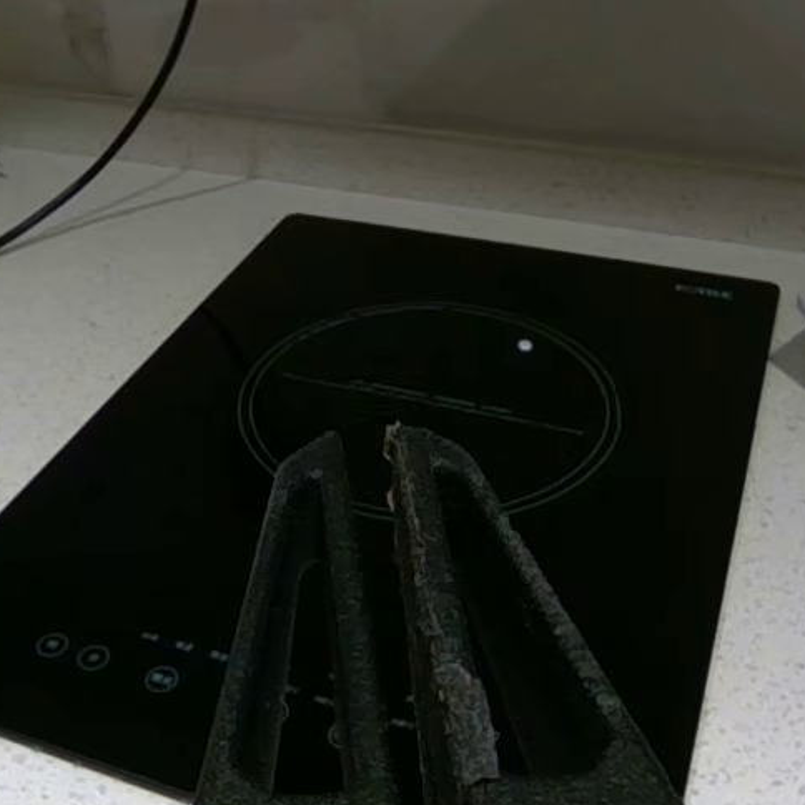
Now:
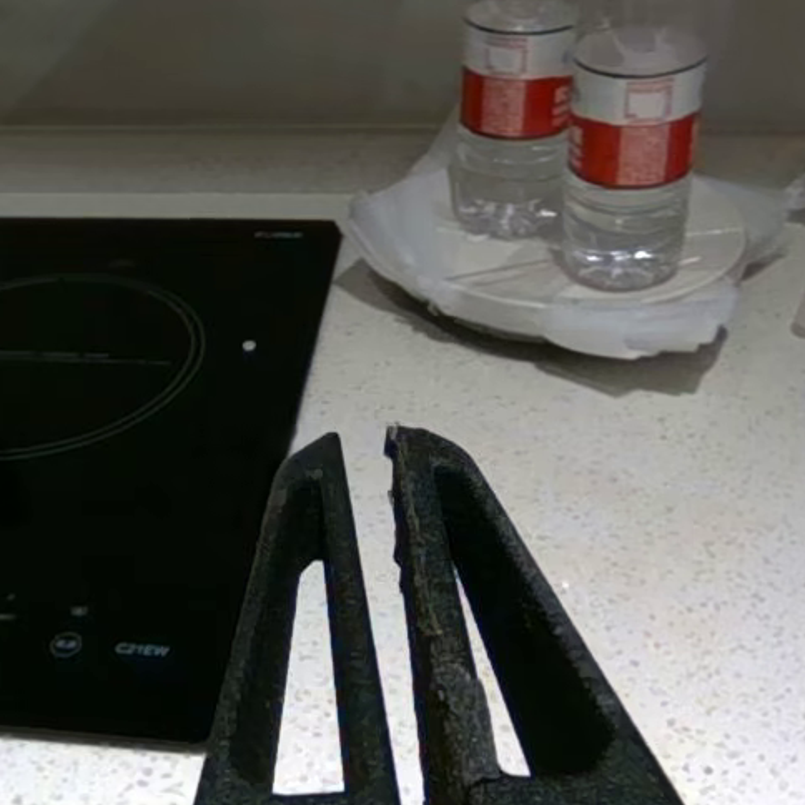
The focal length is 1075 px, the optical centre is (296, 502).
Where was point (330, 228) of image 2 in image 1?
[768, 293]
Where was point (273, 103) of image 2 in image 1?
[713, 136]
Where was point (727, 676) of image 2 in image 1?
out of view
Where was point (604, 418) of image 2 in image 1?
out of view
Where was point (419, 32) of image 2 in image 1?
out of view
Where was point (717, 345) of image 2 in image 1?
out of view
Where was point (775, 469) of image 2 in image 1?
out of view
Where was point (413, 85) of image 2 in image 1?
out of view
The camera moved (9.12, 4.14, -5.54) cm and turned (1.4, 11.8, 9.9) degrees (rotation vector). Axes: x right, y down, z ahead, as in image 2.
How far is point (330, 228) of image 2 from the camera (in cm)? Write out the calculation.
Match in image 1: (768, 293)
Lens distortion: small
Without the rotation = (768, 293) rotated by (-1.4, -11.8, -9.9) degrees = (485, 277)
Disparity in x = 485 - 330 = 155 px
Pixels from centre = 485 - 296 = 189 px
Depth = (focal length × move right - pixels from centre × move ahead) / disparity = (1075 × 9.12 - 189 × (-5.54)) / 155 = (9804 - (-1047.06)) / 155 = 10851.06 / 155 = 70.0 cm
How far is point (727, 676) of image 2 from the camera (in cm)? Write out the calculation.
Match in image 1: out of view, so can't triangulate
Depth by eye ≈ 40.4 cm
